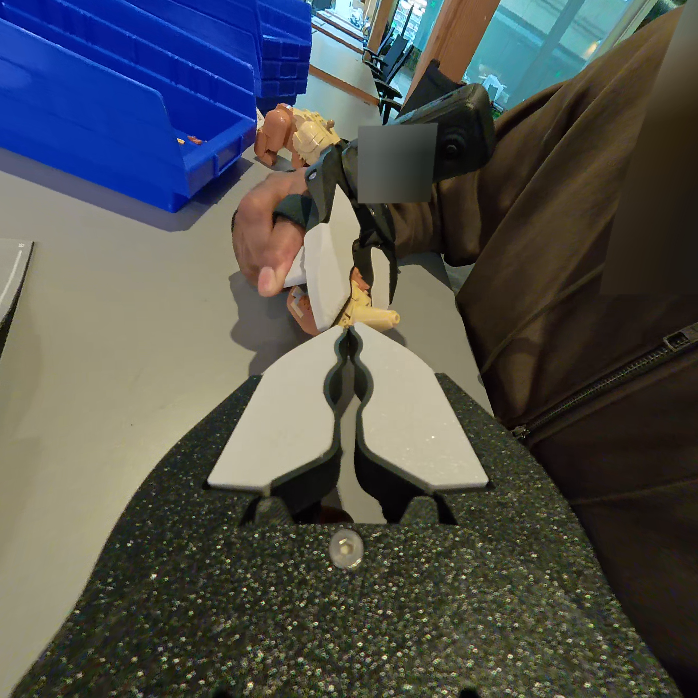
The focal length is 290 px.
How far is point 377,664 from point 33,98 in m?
0.390

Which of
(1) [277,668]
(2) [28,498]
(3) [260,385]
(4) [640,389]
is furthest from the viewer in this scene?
(4) [640,389]

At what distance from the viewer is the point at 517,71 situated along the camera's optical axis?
3.834 metres

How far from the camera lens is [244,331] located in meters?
0.238

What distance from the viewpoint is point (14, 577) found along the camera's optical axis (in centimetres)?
12.0

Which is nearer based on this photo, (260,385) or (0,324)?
(260,385)

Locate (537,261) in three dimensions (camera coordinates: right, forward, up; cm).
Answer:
(17.7, 27.4, 8.1)

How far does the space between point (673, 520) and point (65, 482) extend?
12.74 inches

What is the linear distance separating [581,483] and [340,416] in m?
0.178

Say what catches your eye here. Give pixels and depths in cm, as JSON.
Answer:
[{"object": "grey table", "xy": [113, 358], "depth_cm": 18.7}, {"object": "dark mat", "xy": [11, 272], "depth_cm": 19.4}]

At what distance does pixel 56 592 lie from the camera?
0.121 m

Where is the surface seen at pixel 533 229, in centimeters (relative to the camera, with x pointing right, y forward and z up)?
(18.0, 28.5, 11.6)

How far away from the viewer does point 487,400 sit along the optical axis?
29.1cm

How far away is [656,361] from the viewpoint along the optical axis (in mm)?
184

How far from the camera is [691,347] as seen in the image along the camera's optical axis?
0.172 meters

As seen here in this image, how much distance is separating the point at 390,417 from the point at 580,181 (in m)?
0.304

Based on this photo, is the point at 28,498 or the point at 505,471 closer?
the point at 505,471

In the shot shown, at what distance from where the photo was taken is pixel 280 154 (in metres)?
0.478
